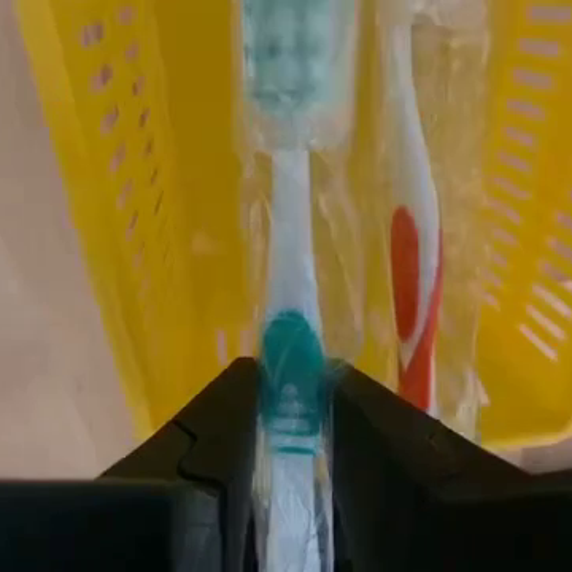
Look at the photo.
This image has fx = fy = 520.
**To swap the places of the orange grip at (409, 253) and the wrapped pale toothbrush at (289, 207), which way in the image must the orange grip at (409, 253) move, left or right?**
left

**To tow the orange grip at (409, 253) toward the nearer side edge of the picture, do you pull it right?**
yes

